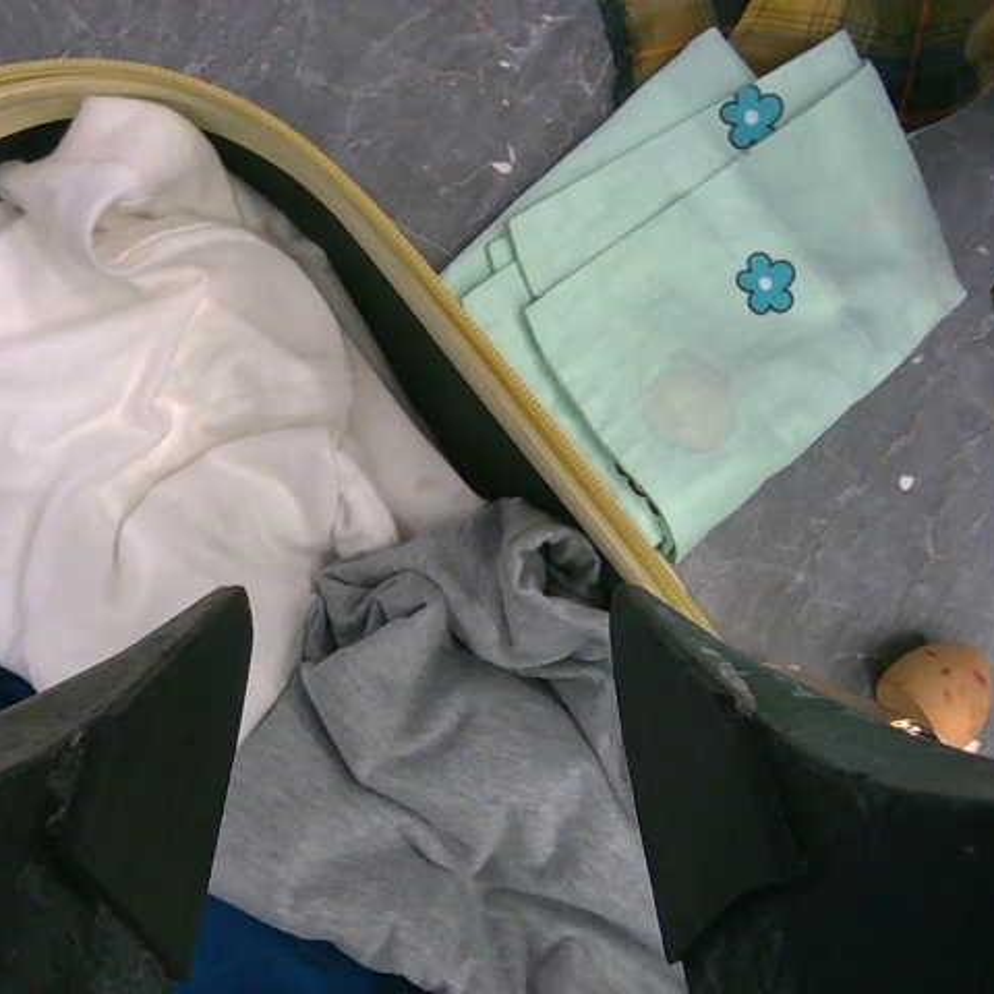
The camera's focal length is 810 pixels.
**With the camera turning leftward, would whatever is at the centre of the current view leave the shot later or earlier than the mint garment seen at (761,305)?**
later

**Should the camera pan left to bring the white garment seen at (88,402) to the centre of the shot?**
yes

